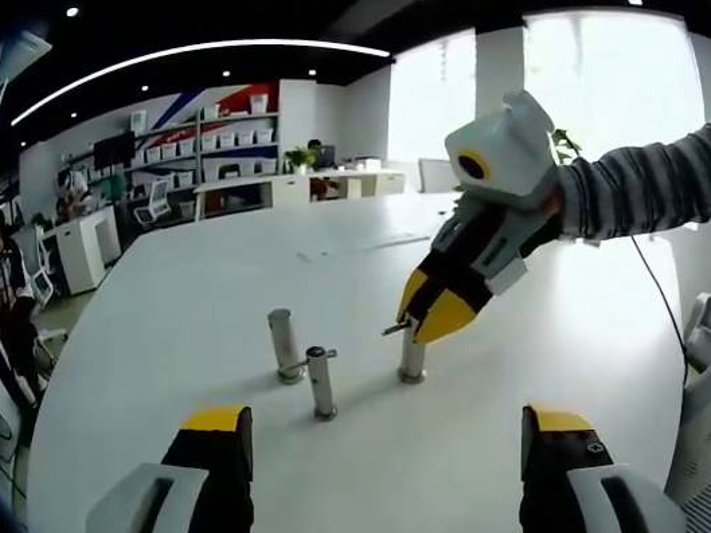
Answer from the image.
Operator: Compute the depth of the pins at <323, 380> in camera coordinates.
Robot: Roughly 0.18 m.
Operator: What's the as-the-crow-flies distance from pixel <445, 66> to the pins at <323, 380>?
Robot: Roughly 4.09 m.
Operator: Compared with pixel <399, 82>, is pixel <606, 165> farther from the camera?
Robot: No.
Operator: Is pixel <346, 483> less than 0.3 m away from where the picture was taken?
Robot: Yes.
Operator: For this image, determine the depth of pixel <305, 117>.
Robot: Roughly 5.05 m.
